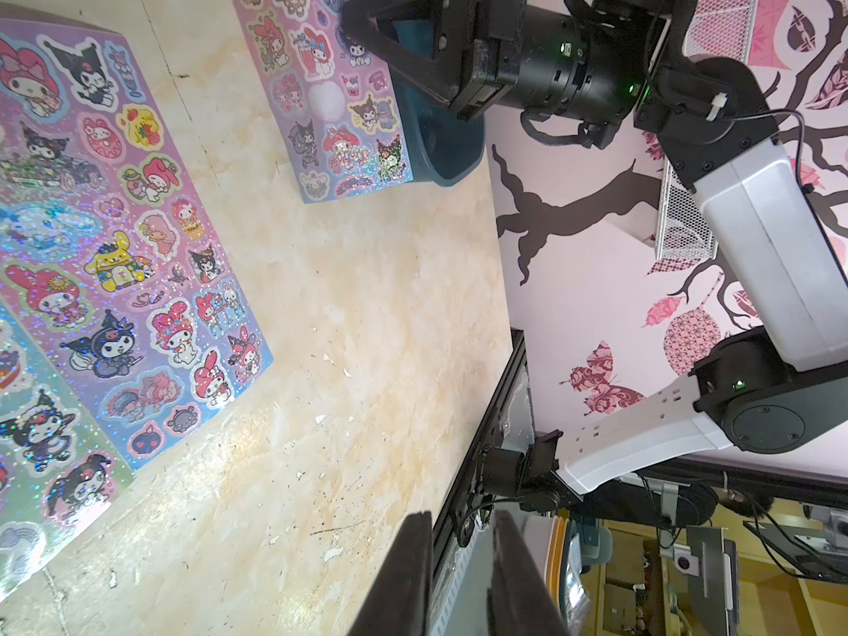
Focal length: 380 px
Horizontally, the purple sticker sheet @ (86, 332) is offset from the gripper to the left.
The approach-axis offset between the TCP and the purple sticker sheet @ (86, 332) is 77 mm.
